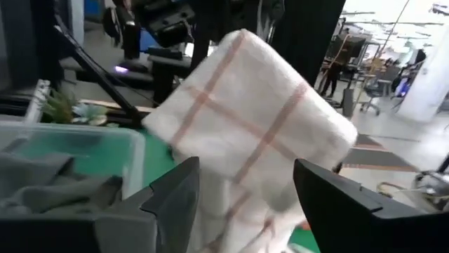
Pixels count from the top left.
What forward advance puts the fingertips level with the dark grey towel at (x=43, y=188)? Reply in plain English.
Ignoring sideways offset, the dark grey towel at (x=43, y=188) is ahead of the fingertips along the gripper's pointing direction by 128 mm.
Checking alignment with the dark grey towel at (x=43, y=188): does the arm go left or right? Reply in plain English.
Relative to the gripper, the dark grey towel at (x=43, y=188) is on the left.
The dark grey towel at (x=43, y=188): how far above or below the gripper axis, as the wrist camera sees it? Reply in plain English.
To line the gripper up with the dark grey towel at (x=43, y=188) in its own frame, it must move 106 mm down.
